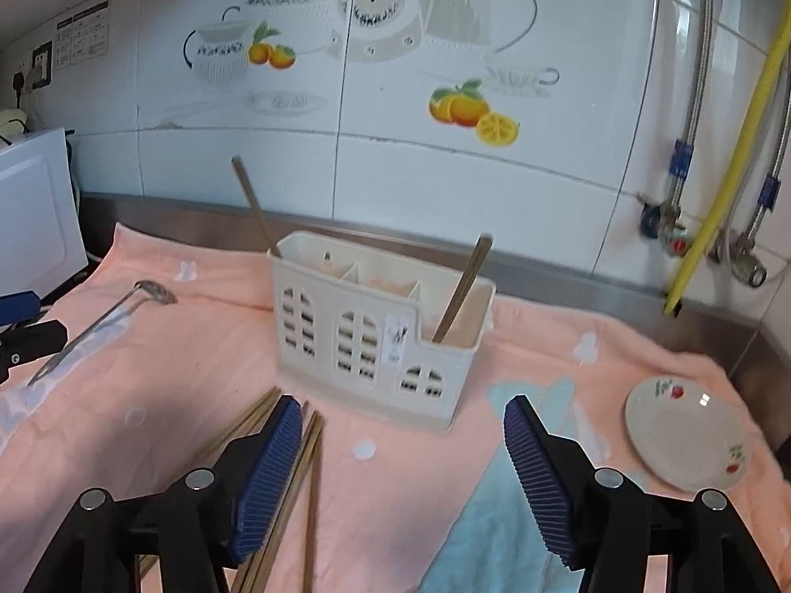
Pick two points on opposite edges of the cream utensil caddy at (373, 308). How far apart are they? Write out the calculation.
Real span ≈ 15.0 cm
Edge pixels: (348, 404), (388, 253)
Span in the image = √((388 − 348)² + (404 − 253)²) = 156 px
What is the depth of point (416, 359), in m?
0.319
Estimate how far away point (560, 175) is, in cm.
39.1
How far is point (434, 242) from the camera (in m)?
0.456
